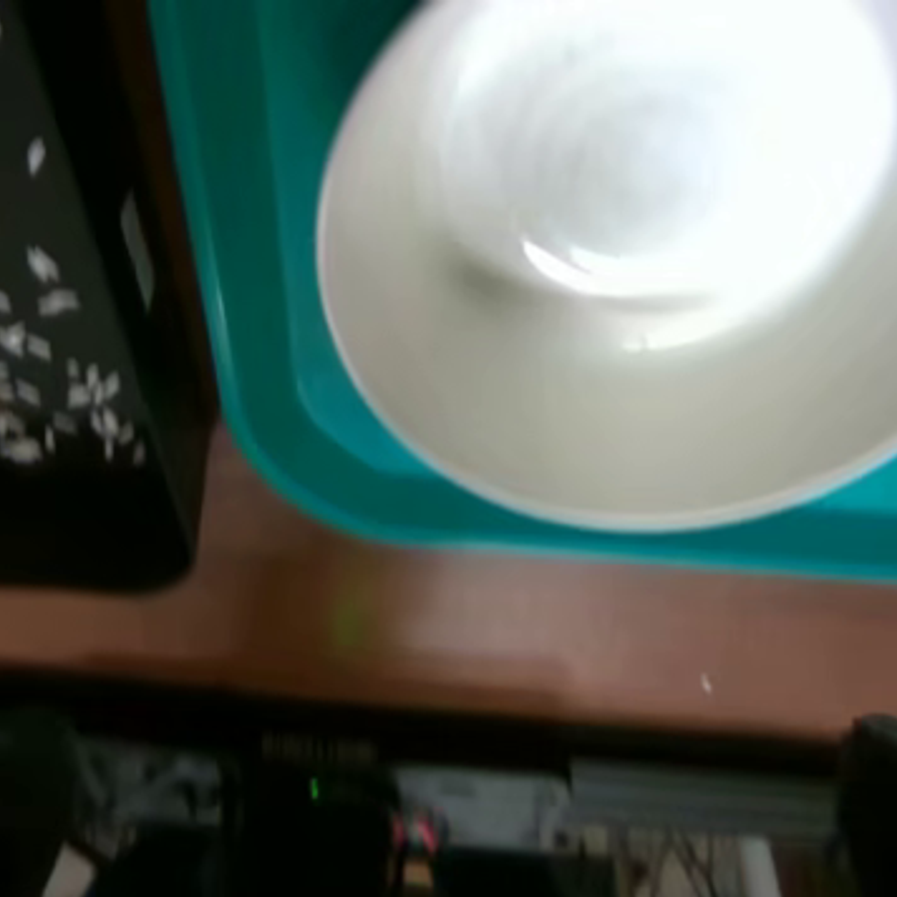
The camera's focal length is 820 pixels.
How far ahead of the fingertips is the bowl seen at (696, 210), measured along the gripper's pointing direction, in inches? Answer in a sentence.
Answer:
For the fingertips to be even with the bowl seen at (696, 210), the arm must advance 4.3in.
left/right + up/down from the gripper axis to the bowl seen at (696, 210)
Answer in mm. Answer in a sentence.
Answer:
Aligning the claw with the bowl seen at (696, 210) in the gripper's own frame takes 50mm right and 43mm up.
